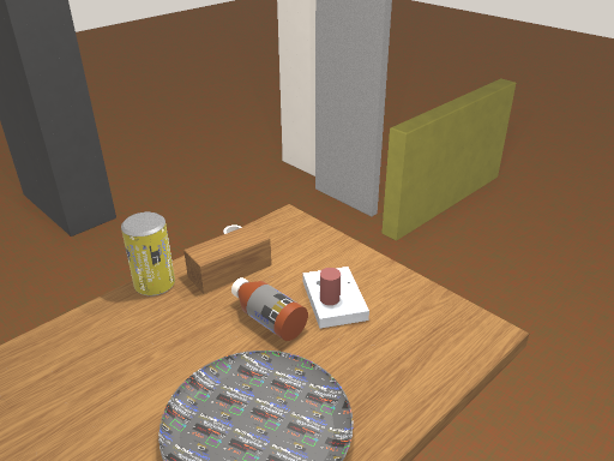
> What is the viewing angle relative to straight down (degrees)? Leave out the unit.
57
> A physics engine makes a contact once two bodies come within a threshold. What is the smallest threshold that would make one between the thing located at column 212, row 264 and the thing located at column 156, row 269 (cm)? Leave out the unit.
2.1
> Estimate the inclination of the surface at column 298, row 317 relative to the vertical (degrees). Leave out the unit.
0
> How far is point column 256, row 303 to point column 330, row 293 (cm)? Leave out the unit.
11.2
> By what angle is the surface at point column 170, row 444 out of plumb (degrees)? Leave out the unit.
63
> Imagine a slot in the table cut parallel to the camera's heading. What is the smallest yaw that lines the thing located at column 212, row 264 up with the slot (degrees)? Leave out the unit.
54
